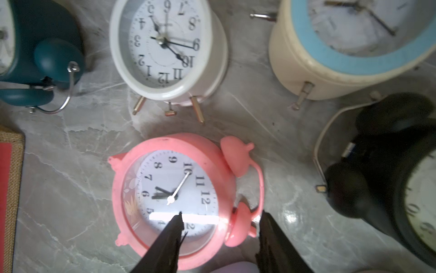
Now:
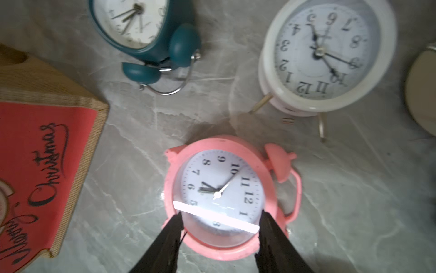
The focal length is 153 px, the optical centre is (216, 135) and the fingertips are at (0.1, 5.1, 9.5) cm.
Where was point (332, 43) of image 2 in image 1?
[174, 30]
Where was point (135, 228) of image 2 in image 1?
[74, 252]
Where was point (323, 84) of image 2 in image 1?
[177, 70]
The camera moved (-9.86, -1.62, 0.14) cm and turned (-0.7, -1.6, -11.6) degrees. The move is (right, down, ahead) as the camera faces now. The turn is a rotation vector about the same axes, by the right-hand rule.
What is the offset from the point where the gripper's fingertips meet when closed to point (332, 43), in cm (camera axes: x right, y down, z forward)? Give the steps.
Same point in image 1: (174, 30)
Lens distortion: small
Corrected for the turn = (174, 30) rotated by (0.7, 1.6, 11.6) degrees = (200, 22)
Parallax in x = 200 − 332 = -132 px
Pixels from centre = 200 − 216 = -16 px
Depth = (focal length × move right − pixels from centre × move ahead) / parallax = (153 × (-9.86) − (-16) × 0.14) / (-132) = (-1508.58 − (-2.24)) / (-132) = -1506.34 / (-132) = 11.4 cm
Right of the camera ≈ 8.6 cm
Down from the camera ≈ -6.4 cm
Offset = (right, down, depth) − fingertips = (8.6, -6.4, 11.4) − (0.1, 5.1, 9.5) = (8.5, -11.5, 1.9) cm
If I closed now, would that point be between the fingertips? no
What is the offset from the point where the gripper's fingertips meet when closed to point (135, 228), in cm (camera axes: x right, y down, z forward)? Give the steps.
Same point in image 1: (74, 252)
Lens distortion: small
Corrected for the turn = (74, 252) rotated by (0.7, 1.6, 11.6) degrees = (63, 217)
Parallax in x = 63 − 135 = -72 px
Pixels from centre = 63 − 216 = -153 px
Depth = (focal length × move right − pixels from centre × move ahead) / parallax = (153 × (-9.86) − (-153) × 0.14) / (-72) = (-1508.58 − (-21.42)) / (-72) = -1487.16 / (-72) = 20.7 cm
Right of the camera ≈ -11.0 cm
Down from the camera ≈ 11.7 cm
Offset = (right, down, depth) − fingertips = (-11.0, 11.7, 20.7) − (0.1, 5.1, 9.5) = (-11.1, 6.6, 11.2) cm
If I closed now, would that point be between the fingertips? no
